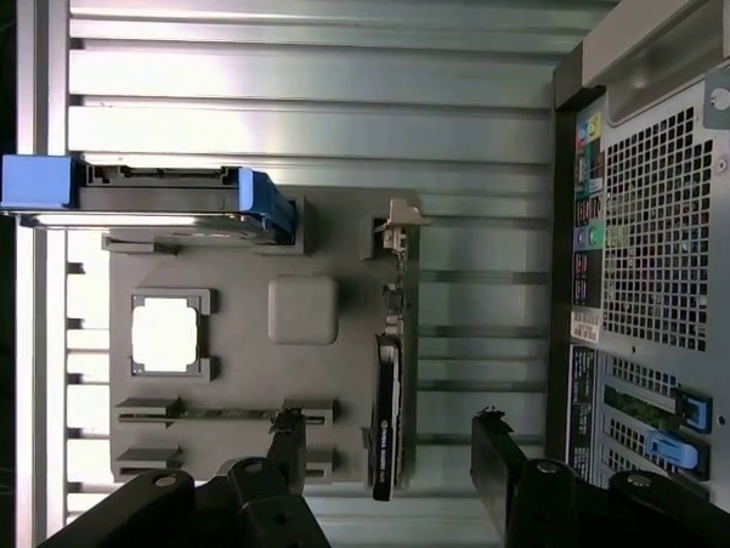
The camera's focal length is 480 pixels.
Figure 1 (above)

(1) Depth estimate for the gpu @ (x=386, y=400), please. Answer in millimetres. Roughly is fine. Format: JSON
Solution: {"result_mm": 264}
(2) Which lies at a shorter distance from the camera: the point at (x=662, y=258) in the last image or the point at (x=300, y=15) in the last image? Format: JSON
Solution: {"result": "point at (x=662, y=258) in the last image"}
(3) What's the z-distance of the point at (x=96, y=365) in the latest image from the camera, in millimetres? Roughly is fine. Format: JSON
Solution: {"result_mm": 342}
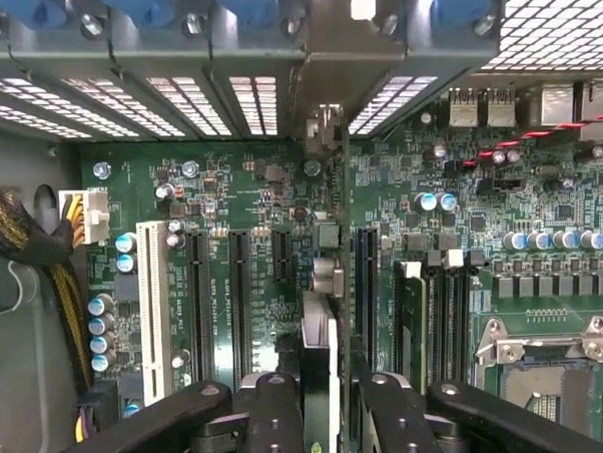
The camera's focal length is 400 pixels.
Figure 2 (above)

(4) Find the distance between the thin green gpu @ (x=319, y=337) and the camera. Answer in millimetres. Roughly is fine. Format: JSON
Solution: {"result_mm": 123}
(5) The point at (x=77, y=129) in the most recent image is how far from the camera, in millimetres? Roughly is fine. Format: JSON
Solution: {"result_mm": 156}
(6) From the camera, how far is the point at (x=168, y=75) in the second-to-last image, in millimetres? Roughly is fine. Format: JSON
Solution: {"result_mm": 342}
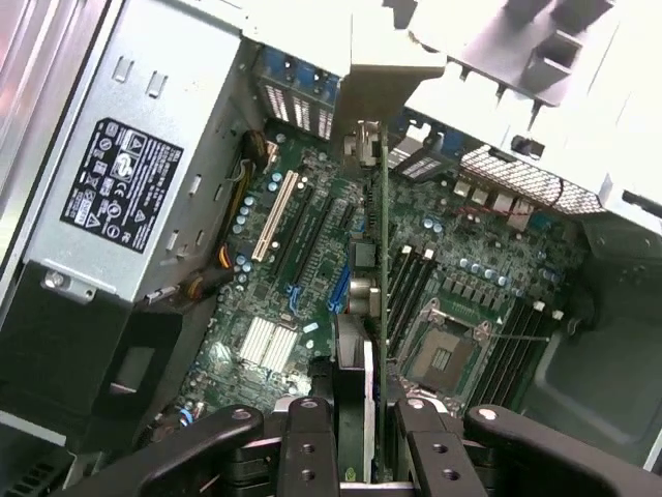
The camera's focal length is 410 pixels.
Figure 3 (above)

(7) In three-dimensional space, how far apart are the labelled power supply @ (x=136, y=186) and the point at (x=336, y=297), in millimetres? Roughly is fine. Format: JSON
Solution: {"result_mm": 199}
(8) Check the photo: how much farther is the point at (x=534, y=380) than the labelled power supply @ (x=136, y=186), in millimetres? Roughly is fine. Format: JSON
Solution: {"result_mm": 162}
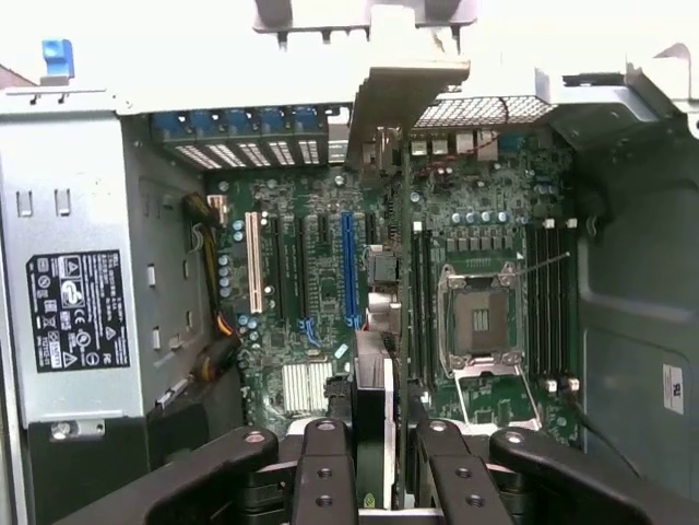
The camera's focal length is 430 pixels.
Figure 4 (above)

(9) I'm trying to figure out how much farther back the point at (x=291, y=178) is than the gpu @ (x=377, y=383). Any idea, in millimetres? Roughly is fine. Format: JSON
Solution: {"result_mm": 251}
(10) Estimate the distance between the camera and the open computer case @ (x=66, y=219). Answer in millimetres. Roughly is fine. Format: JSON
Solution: {"result_mm": 228}
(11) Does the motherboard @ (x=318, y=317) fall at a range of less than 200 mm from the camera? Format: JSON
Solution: {"result": false}
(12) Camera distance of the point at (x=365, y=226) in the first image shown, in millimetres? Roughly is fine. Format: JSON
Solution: {"result_mm": 301}
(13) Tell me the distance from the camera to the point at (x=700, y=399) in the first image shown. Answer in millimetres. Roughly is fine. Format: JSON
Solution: {"result_mm": 205}
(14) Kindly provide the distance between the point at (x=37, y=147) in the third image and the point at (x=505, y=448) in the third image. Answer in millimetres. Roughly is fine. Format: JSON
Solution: {"result_mm": 264}
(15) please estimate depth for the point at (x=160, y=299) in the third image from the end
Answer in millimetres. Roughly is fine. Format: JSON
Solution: {"result_mm": 181}
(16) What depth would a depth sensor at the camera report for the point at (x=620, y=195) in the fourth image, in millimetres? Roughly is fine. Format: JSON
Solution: {"result_mm": 329}
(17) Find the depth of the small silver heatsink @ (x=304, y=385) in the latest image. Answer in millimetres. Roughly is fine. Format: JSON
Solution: {"result_mm": 379}
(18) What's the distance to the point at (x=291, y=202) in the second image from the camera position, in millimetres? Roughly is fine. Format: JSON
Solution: {"result_mm": 192}
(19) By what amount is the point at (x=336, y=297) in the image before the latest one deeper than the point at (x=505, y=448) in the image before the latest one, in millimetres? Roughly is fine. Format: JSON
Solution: {"result_mm": 277}
